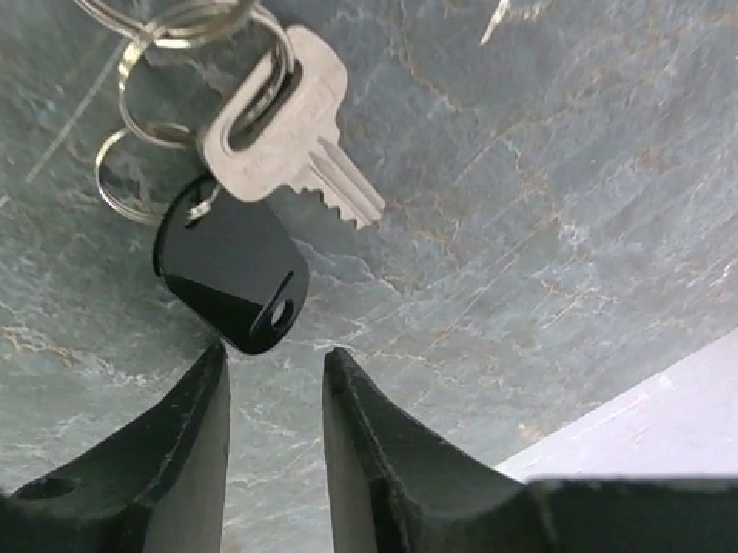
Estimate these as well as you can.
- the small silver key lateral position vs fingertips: 0.004 m to the right.
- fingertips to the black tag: 0.043 m.
